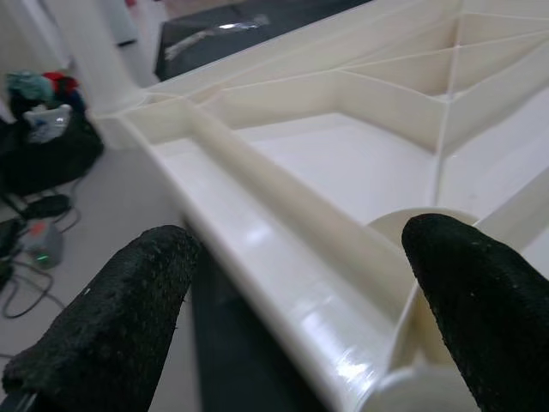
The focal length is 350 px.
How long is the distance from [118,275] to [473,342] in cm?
7.4

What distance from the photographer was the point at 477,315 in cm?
7.0

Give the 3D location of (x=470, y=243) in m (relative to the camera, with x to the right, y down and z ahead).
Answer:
(0.042, 0.008, 0.077)

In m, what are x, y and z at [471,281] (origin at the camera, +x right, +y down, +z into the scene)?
(0.039, 0.015, 0.071)

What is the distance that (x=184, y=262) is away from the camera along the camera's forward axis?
9.4 centimetres

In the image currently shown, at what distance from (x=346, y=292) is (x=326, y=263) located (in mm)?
17

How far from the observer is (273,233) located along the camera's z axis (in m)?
0.174

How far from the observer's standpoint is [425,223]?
9.4cm

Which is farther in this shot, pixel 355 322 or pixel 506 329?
pixel 355 322

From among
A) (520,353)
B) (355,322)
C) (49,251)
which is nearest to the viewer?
(520,353)

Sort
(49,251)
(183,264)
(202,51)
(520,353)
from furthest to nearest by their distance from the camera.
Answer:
(49,251) > (202,51) > (183,264) > (520,353)

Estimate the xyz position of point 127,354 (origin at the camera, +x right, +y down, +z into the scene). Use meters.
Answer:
(-0.028, 0.027, 0.064)

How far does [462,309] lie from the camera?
7.4 centimetres

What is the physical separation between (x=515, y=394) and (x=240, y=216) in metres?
0.142

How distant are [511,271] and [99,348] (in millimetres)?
75

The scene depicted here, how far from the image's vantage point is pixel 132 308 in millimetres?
66

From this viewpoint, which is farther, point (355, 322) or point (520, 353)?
point (355, 322)

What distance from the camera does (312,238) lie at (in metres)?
0.168

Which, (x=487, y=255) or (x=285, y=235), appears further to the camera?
(x=285, y=235)

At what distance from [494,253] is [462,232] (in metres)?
0.011

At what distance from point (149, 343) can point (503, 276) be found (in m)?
0.070

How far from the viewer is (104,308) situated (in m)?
0.062

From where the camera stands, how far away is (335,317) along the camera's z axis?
0.444ft
